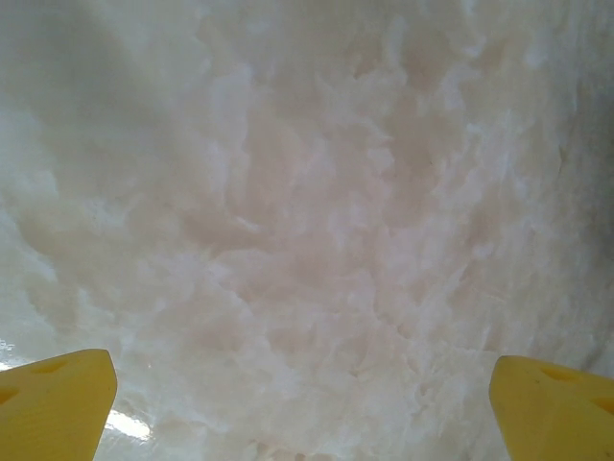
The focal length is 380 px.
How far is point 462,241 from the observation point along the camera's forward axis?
0.27 m

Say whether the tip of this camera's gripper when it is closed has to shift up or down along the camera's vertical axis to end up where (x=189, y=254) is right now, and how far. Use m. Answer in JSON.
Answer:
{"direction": "up", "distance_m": 0.024}

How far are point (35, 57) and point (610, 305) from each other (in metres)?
0.59

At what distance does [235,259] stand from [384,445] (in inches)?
8.67

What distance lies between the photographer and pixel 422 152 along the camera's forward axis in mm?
228

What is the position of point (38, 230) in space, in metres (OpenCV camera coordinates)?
(-0.100, -0.001, 0.142)

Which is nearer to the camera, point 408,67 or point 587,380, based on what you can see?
point 587,380

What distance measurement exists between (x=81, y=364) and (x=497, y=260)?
30.4 centimetres

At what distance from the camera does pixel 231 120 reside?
16.6cm

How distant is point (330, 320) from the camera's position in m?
0.23

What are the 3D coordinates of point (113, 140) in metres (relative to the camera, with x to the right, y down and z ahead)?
(-0.073, -0.036, 0.146)

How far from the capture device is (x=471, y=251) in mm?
282

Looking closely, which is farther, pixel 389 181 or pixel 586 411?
pixel 389 181

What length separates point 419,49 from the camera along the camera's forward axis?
8.03 inches

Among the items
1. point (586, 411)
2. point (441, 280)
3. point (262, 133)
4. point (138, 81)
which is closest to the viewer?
point (586, 411)

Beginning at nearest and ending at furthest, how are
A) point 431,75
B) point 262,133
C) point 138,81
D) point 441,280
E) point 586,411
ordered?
1. point 586,411
2. point 138,81
3. point 262,133
4. point 431,75
5. point 441,280

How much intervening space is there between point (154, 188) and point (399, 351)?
0.21 metres

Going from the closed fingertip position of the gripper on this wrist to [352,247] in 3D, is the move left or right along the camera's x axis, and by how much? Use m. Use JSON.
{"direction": "right", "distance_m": 0.030}

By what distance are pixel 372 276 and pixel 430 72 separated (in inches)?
4.88

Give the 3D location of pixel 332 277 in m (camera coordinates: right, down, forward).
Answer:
(0.019, 0.025, 0.222)

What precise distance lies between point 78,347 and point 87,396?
0.09m

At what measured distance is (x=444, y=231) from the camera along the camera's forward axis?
0.853 feet

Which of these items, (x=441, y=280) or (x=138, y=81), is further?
(x=441, y=280)

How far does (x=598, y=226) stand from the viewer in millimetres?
376

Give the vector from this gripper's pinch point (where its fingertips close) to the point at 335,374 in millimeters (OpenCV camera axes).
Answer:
(22, 58, 155)

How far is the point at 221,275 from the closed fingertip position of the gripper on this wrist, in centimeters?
10.1

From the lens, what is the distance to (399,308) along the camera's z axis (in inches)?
10.27
